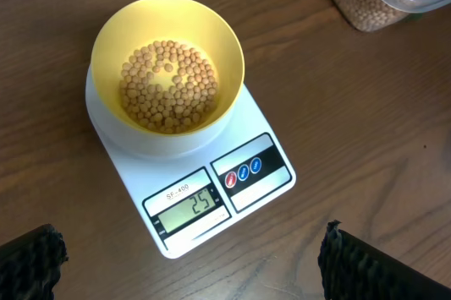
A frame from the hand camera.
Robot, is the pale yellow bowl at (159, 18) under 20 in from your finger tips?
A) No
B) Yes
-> B)
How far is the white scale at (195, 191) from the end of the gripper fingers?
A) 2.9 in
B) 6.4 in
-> B)
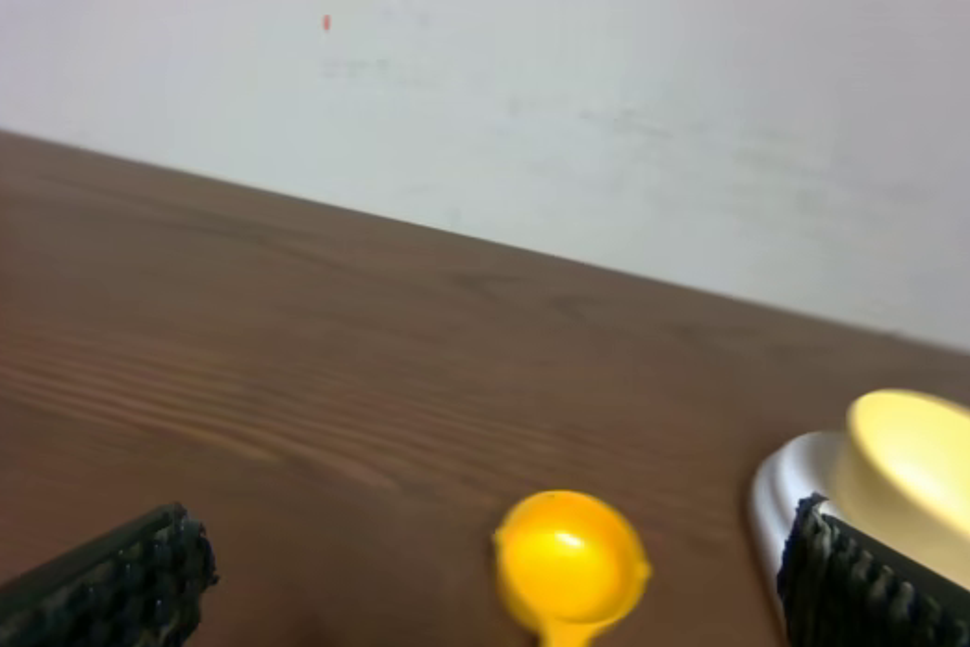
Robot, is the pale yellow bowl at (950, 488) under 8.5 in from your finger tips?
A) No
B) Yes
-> A)
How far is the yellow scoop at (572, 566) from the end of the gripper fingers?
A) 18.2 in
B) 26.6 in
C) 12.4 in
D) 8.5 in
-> D)
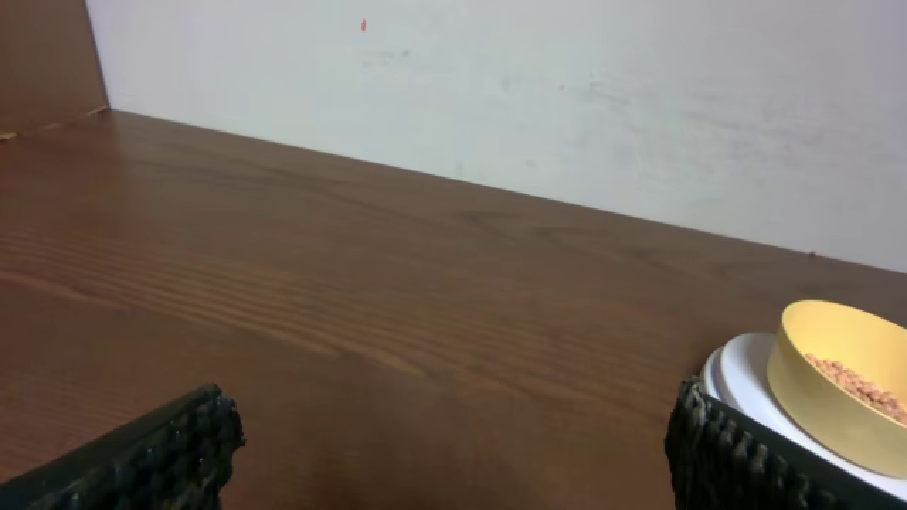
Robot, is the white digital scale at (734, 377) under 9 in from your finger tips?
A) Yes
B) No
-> B)
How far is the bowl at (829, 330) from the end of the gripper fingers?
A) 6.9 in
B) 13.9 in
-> B)
